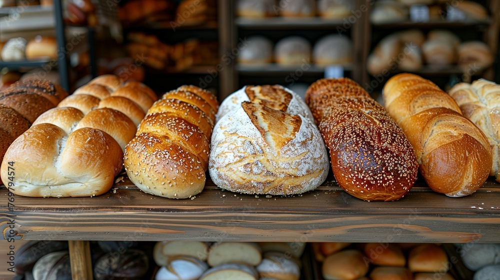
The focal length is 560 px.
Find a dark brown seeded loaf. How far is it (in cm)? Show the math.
Position in the image: (362, 141)
Opposite edges: (320, 80), (400, 197)
Apparent size = √((400 - 320)² + (197 - 80)²) = 142 px
True size ≈ 19.0 cm
Distance = focal length × true size / apparent size = 560 × 19.0 / 142 = 74.9 cm
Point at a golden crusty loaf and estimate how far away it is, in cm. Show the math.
Position in the image: (438, 135)
Opposite edges: (395, 75), (476, 188)
Apparent size = √((476 - 395)² + (188 - 75)²) = 139 px
True size ≈ 19.2 cm
Distance = focal length × true size / apparent size = 560 × 19.2 / 139 = 77.4 cm
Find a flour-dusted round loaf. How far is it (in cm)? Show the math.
Position in the image: (266, 152)
Opposite edges: (211, 145), (327, 160)
Apparent size = √((327 - 211)² + (160 - 145)²) = 117 px
True size ≈ 15.8 cm
Distance = focal length × true size / apparent size = 560 × 15.8 / 117 = 75.6 cm
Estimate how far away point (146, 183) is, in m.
0.74
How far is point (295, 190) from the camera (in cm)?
75.1
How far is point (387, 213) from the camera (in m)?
0.72
